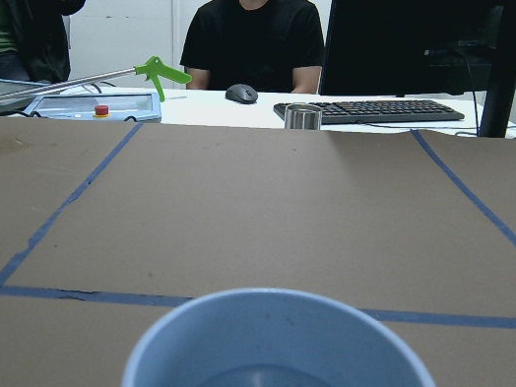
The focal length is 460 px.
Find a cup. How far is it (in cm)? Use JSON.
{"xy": [238, 340], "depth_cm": 19.2}
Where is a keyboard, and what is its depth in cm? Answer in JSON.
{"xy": [369, 110], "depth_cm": 109.7}
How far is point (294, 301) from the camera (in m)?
0.19
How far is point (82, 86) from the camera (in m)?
1.23
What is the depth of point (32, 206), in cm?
42.4
